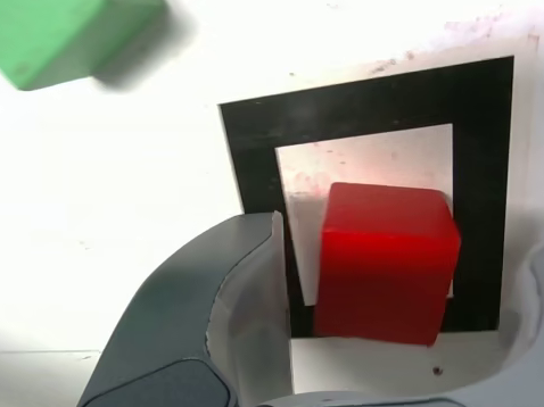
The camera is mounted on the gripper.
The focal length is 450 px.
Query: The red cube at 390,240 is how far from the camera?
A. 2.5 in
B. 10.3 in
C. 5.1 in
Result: C
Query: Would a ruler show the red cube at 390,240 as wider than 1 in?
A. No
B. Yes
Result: B
